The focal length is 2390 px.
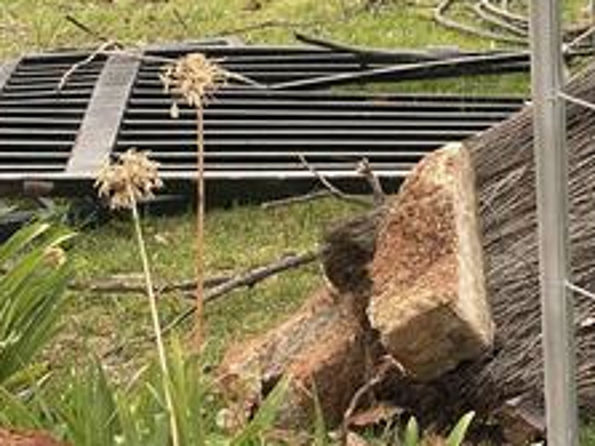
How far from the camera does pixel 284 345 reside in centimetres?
609

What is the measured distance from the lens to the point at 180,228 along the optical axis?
7.53 m

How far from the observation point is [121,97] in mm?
8328

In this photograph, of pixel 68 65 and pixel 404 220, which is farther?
pixel 68 65

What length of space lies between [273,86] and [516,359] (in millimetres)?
3106

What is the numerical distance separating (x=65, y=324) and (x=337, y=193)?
45.6 inches

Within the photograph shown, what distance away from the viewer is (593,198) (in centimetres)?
597

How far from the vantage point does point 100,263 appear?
724 centimetres

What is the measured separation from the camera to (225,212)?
7.57 metres

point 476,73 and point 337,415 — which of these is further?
point 476,73

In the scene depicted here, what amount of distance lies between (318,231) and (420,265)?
1633 millimetres

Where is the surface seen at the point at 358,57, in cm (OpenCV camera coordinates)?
(23, -62, 905)

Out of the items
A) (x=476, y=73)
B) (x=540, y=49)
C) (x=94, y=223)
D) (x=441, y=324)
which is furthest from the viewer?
(x=476, y=73)

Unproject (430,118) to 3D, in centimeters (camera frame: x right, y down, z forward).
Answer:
(45, -36, 818)

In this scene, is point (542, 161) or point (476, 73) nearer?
point (542, 161)

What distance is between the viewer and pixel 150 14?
33.5ft

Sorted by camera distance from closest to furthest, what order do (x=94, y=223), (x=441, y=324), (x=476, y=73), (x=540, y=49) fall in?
(x=540, y=49) → (x=441, y=324) → (x=94, y=223) → (x=476, y=73)

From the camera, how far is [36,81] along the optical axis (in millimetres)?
8780

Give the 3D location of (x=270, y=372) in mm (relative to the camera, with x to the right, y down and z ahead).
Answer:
(-65, 371, 6004)

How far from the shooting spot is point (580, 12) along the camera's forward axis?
9.68m

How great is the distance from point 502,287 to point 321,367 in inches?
18.9

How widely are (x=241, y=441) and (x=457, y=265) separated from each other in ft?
3.24

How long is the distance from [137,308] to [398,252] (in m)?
1.25
